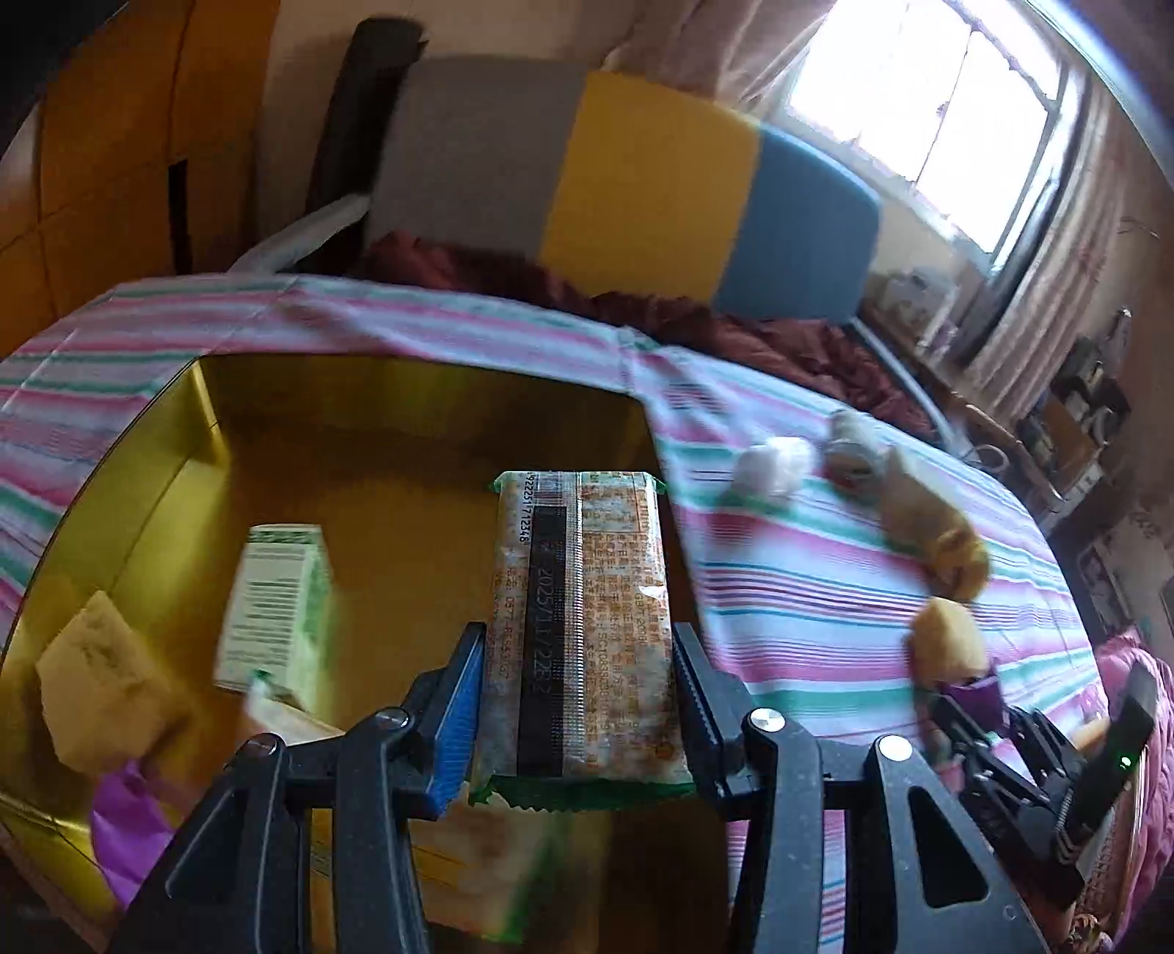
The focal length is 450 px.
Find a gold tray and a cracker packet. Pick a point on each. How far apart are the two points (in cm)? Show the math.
Gold tray: pixel (389, 452), depth ~ 23.1 cm
Cracker packet: pixel (577, 726), depth ~ 9.1 cm
Difference across the image ~ 13.0 cm
Depth difference = 23.1 - 9.1 = 14.0 cm
Total distance = sqrt(difference across the image**2 + depth difference**2) = sqrt(13.0**2 + 14.0**2) = 19.1 cm
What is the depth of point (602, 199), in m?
0.715
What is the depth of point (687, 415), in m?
0.332
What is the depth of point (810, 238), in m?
0.754
